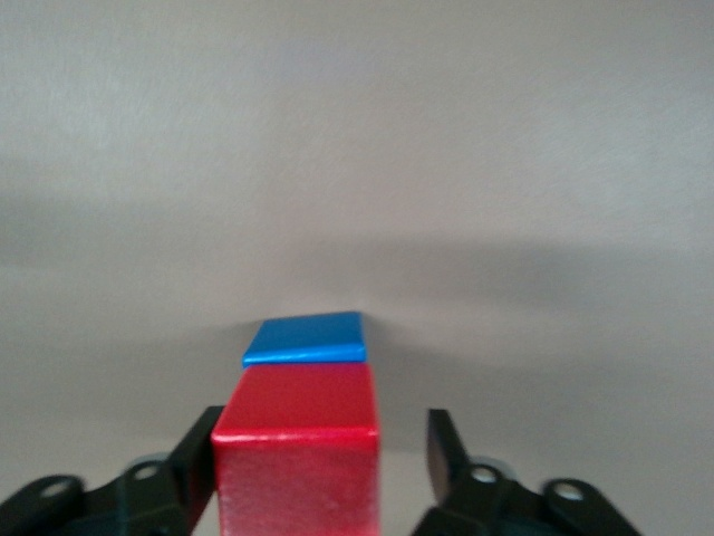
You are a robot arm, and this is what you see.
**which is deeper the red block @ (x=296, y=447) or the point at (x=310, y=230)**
The point at (x=310, y=230).

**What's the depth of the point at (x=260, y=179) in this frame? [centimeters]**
20.4 cm.

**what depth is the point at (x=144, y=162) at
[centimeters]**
20.0 cm.

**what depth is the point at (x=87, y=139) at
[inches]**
7.8 in.

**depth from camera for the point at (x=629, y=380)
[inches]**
9.0 in.

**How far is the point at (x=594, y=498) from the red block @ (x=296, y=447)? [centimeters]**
7.7 cm.

